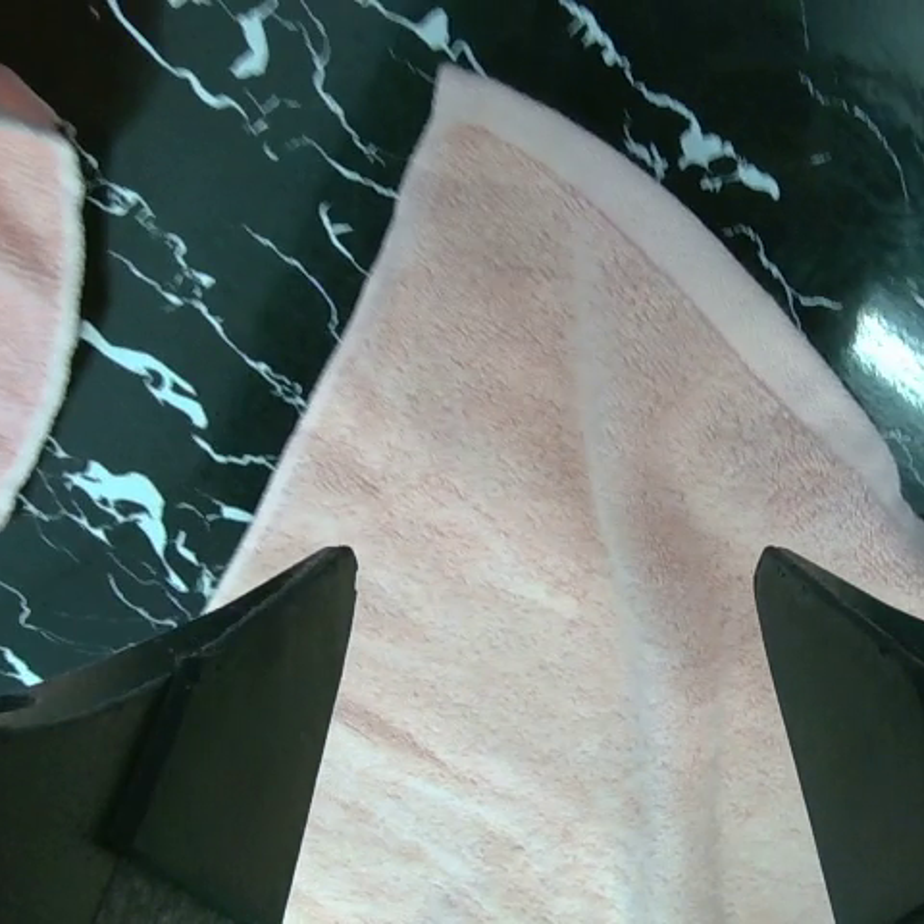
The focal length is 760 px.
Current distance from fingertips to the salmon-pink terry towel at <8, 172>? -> 20.0 centimetres.
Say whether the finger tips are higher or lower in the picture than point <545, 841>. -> Higher.
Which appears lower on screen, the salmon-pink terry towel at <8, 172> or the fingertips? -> The fingertips.
